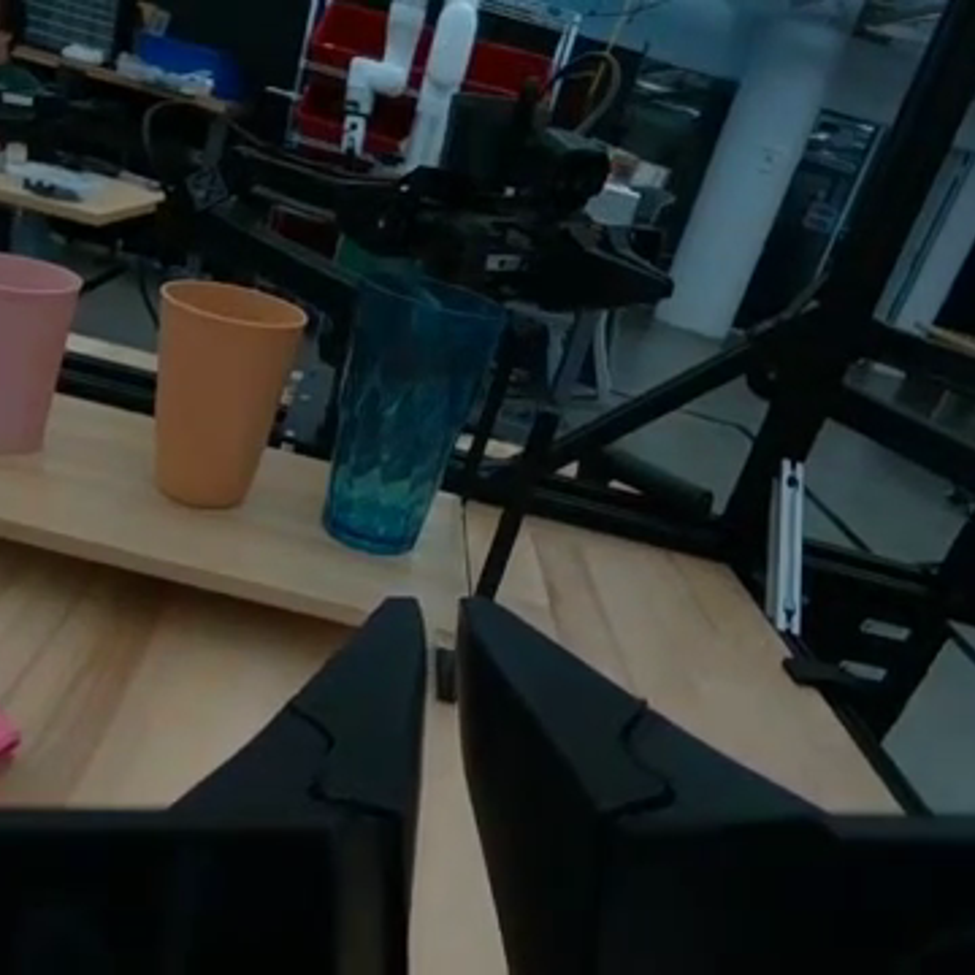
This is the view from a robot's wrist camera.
How far left/right must the TCP travel to sit in line with the orange-brown cup?

91 mm left.

Along the gripper's pointing direction, would the orange-brown cup lie beyond a 800 mm advance? (Y/N)

N

